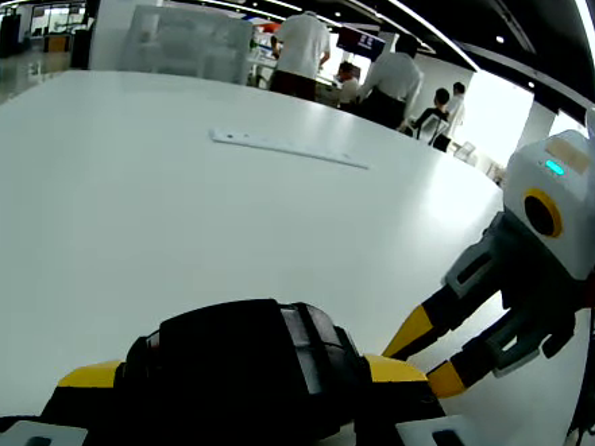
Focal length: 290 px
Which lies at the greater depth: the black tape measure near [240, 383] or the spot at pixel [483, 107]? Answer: The spot at pixel [483, 107]
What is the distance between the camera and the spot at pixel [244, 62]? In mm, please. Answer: 951 millimeters
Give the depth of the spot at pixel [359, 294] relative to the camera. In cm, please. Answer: 22.1 centimeters
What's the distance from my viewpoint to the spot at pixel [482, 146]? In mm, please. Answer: 4437 millimeters
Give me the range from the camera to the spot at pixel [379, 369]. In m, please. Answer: 0.089 meters
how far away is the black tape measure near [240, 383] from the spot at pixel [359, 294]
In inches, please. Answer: 6.6 inches
